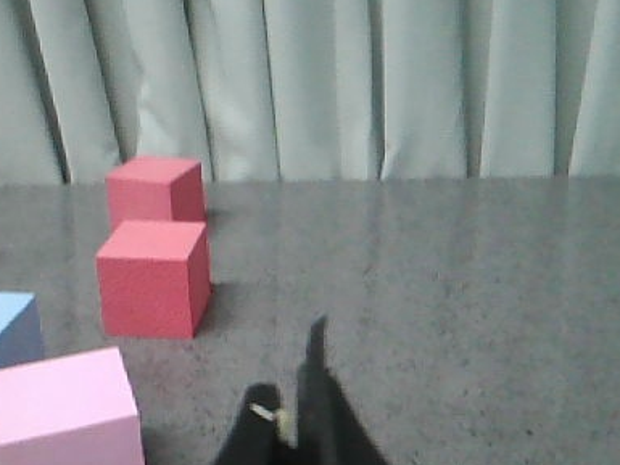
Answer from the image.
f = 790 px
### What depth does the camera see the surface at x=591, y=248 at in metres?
0.654

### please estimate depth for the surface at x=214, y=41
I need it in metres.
0.766

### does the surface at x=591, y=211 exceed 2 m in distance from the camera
No.

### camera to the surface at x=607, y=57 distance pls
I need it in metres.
0.765

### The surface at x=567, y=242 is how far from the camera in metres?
0.668

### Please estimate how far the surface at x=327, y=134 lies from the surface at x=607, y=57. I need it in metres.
0.274

